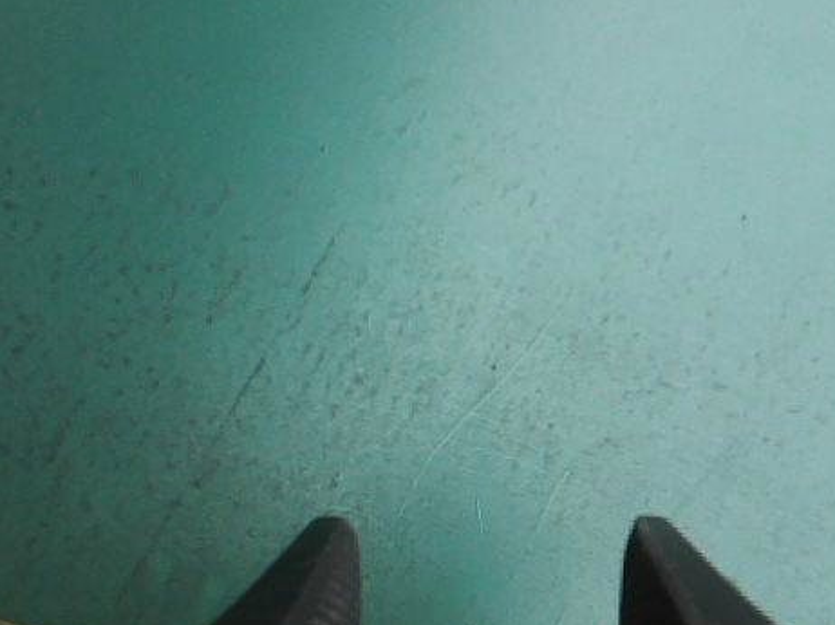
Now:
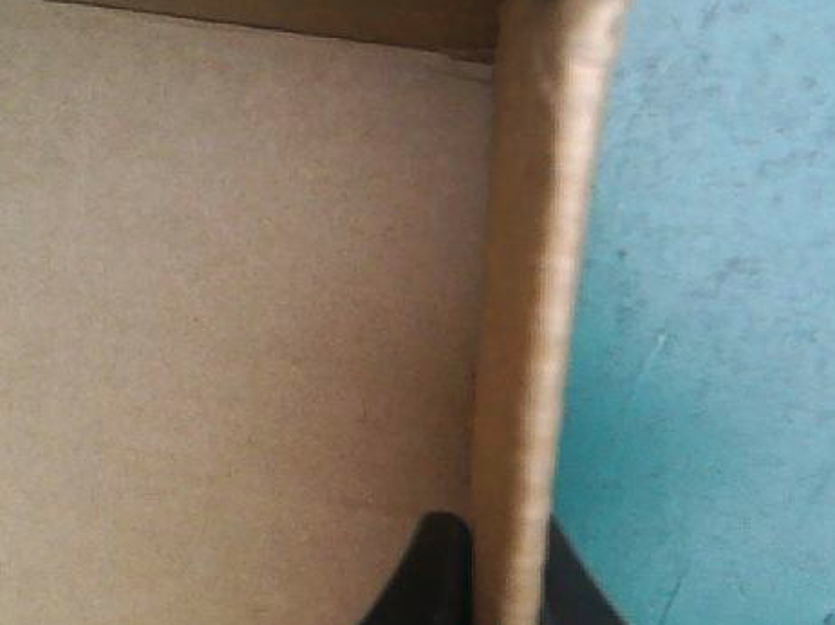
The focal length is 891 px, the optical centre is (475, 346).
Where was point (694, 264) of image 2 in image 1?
[591, 457]
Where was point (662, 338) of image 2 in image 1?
[572, 491]
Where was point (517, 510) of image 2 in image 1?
moved
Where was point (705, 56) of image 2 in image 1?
[605, 362]
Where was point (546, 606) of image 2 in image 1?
on the gripper
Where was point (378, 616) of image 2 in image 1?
on the gripper
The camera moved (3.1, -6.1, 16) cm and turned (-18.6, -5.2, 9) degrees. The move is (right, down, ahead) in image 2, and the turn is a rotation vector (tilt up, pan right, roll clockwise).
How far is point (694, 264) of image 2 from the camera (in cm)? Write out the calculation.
Same point in image 1: (591, 457)
Lens distortion: small
Without the rotation = (591, 457) rotated by (18.6, 5.2, -9) degrees = (671, 138)
Disparity in y = 138 − 264 = -126 px
Pixels from centre = 138 − 346 = -208 px
Depth = (focal length × move down − pixels from centre × move ahead) ÷ disparity = (891 × (-6.1) − (-208) × 16) ÷ (-126) = (-5435.1 − (-3328)) ÷ (-126) = -2107.1 ÷ (-126) = 16.7 cm
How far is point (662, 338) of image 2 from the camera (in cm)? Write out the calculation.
Same point in image 1: (572, 491)
Lens distortion: small
Without the rotation = (572, 491) rotated by (18.6, 5.2, -9) degrees = (655, 176)
Disparity in y = 176 − 338 = -162 px
Pixels from centre = 176 − 346 = -170 px
Depth = (focal length × move down − pixels from centre × move ahead) ÷ disparity = (891 × (-6.1) − (-170) × 16) ÷ (-162) = (-5435.1 − (-2720)) ÷ (-162) = -2715.1 ÷ (-162) = 16.8 cm
